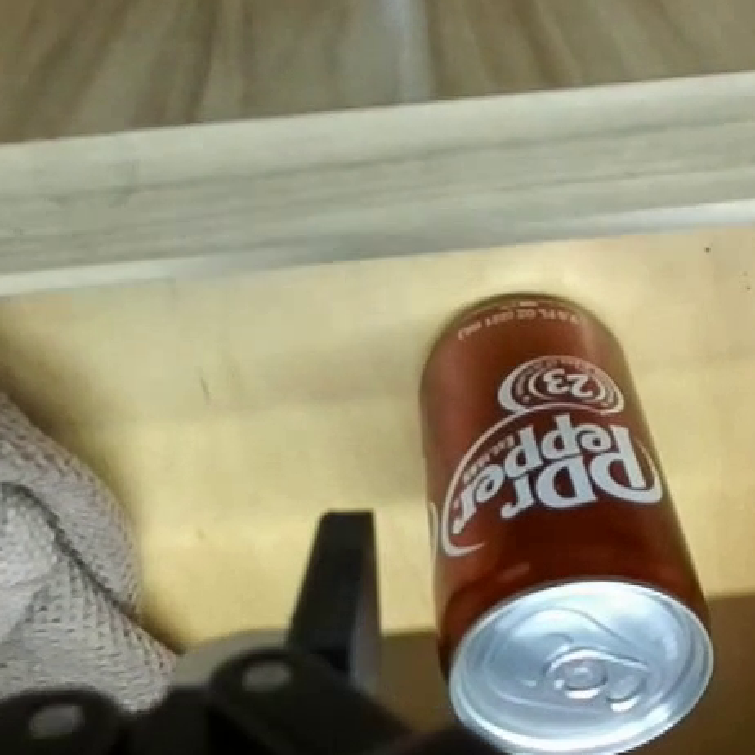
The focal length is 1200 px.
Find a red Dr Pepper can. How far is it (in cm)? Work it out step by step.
Location: (569, 597)
Opposite edges: (435, 555), (668, 499)
Span in pixels = √((668 - 435)² + (555 - 499)²) = 240 px
Real span ≈ 5.1 cm
Depth = focal length · real span / span in pixels = 1200 · 5.1 / 240 = 25.5 cm
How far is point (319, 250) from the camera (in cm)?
17.9
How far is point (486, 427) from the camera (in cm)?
27.0
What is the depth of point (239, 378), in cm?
31.5
